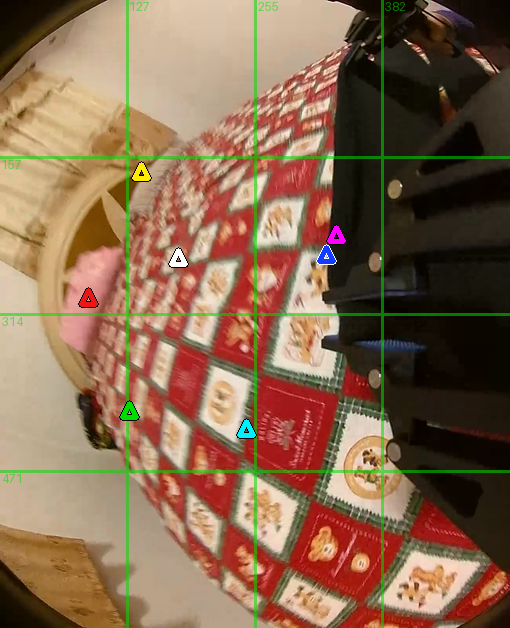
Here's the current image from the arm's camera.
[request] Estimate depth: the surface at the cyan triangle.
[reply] Approx. 247 millimetres
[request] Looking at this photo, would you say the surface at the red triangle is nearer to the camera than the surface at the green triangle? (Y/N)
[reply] N
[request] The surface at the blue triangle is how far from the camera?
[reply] Approx. 254 millimetres
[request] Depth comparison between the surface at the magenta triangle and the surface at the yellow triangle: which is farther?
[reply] The surface at the yellow triangle
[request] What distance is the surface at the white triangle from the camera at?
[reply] Approx. 543 millimetres
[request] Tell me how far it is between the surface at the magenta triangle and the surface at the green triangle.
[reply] Approx. 574 millimetres
